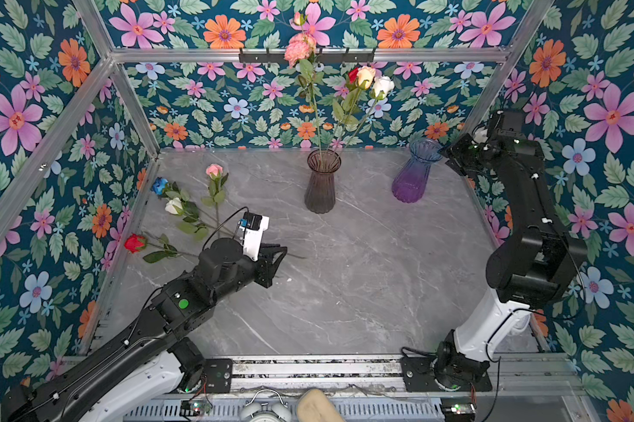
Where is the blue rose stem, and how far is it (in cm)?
(160, 186), 105.9 cm
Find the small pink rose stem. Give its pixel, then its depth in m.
(216, 197), 1.066 m
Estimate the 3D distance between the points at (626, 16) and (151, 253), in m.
1.26
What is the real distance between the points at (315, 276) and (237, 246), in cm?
42.3
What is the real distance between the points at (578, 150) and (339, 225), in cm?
62.8
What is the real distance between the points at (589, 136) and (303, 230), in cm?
74.6
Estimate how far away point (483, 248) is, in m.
0.97
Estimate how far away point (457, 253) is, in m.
0.95
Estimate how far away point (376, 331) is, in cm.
82.0
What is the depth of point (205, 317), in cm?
54.0
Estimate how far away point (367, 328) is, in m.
0.82
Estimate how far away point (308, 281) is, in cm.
90.4
